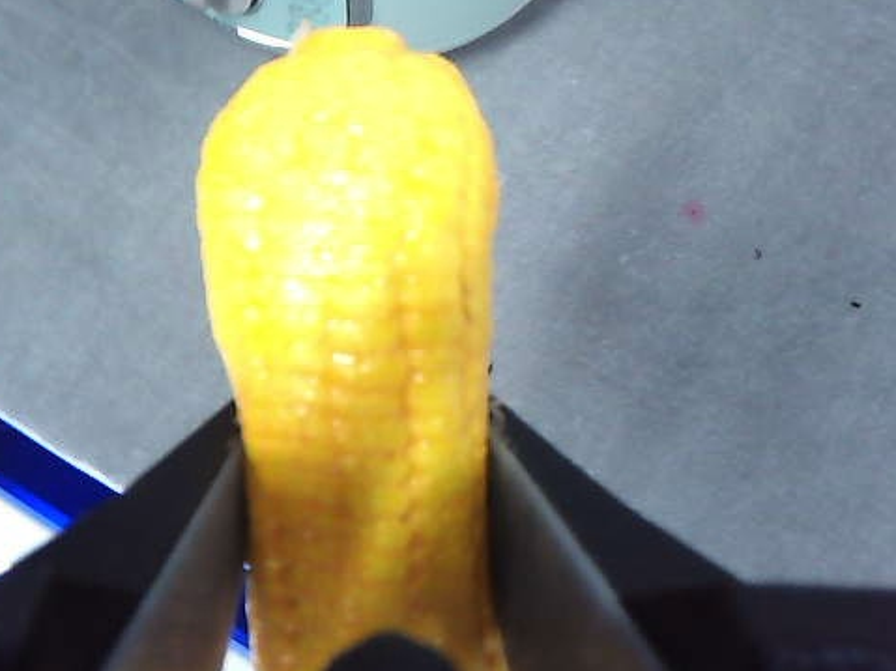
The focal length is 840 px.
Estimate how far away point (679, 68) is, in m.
0.45
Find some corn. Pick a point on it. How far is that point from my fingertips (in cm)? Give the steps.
Where the fingertips would meet: pixel (377, 419), depth ≈ 13.4 cm
Corn: pixel (348, 356), depth ≈ 9.9 cm
Ahead = object depth - fingertip depth = 9.9 - 13.4 = -3.5 cm
Right of the fingertips ≈ -0.3 cm
Down from the fingertips ≈ -1.4 cm
Distance = √(ahead² + right² + down²) = √((-3.5)² + (-0.3)² + (-1.4)²) = 3.8 cm
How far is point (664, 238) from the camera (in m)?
0.42
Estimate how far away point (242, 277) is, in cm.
10.1
